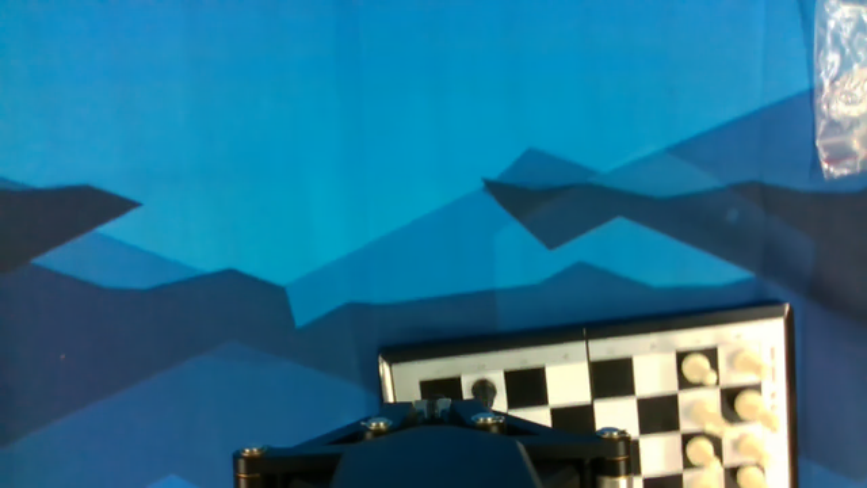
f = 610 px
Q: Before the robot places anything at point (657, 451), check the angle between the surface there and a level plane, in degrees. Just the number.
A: 1
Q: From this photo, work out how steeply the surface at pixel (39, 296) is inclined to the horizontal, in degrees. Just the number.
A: 0
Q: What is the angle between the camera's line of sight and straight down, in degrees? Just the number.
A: 7
